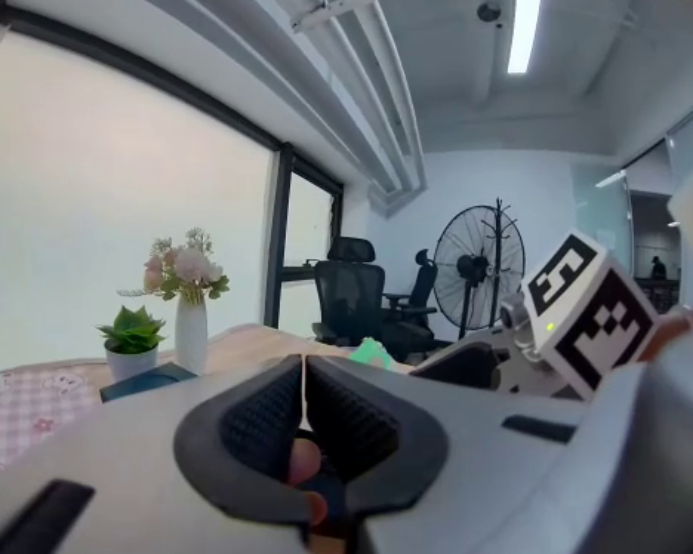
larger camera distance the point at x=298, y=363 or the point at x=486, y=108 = the point at x=486, y=108
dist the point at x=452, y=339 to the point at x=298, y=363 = 319 centimetres
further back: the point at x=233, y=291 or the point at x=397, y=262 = the point at x=397, y=262
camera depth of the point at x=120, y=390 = 22 centimetres
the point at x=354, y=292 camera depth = 158 centimetres
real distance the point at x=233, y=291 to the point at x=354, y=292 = 81 centimetres
